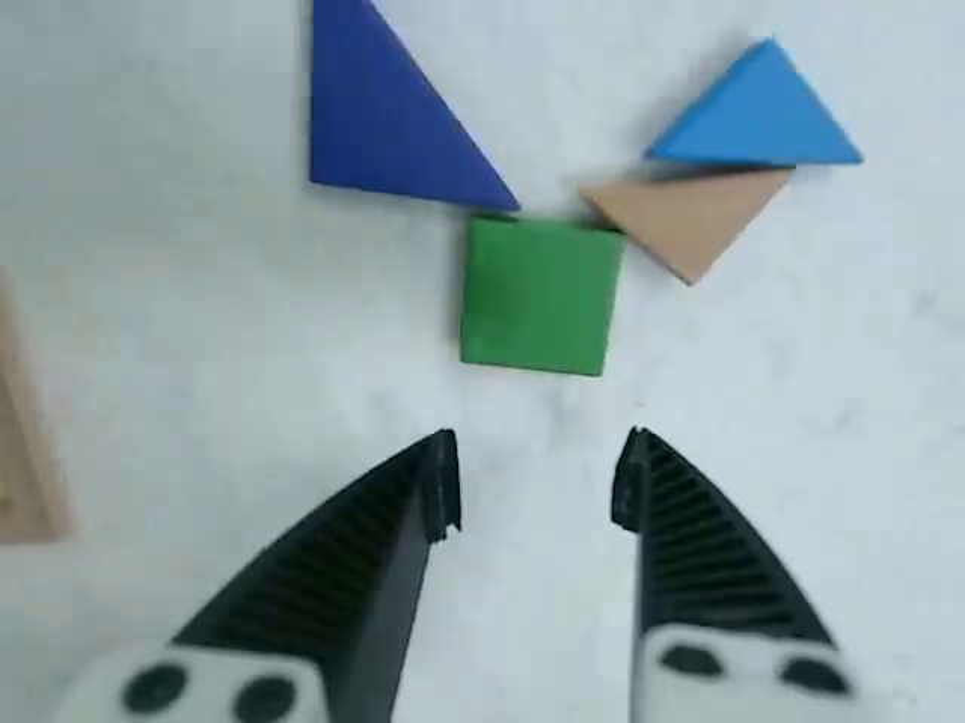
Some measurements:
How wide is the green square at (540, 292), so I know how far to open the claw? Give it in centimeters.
Close to 3.5 centimeters.
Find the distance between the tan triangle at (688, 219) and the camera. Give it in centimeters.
Looks like 15.0 centimeters.
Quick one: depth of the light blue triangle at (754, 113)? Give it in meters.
About 0.141 meters.
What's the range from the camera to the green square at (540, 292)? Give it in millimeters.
I'd say 158 millimeters.
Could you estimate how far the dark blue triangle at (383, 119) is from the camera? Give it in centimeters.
Depth: 14.5 centimeters.
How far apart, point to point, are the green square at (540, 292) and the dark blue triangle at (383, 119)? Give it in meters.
That's roughly 0.051 meters.
